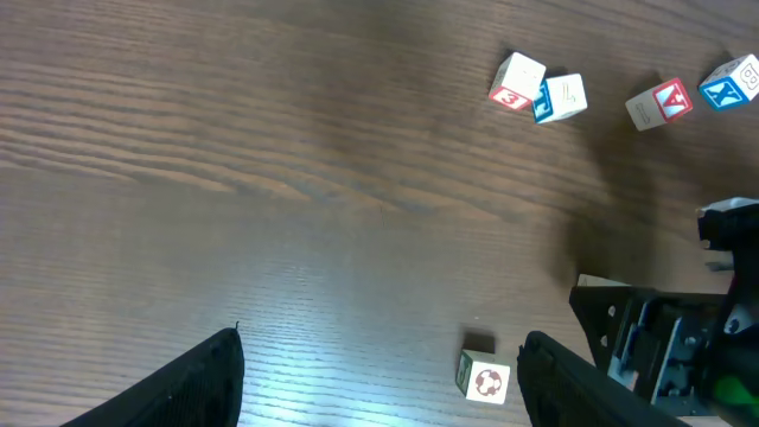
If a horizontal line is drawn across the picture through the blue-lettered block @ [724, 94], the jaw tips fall below it.
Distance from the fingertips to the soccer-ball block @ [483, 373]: 0.226 metres.
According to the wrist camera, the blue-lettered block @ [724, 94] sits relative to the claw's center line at 0.019 metres up.
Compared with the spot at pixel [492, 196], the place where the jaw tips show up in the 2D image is lower.
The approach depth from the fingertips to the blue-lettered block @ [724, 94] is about 0.280 metres.
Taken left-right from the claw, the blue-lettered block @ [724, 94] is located 0.302 metres right.
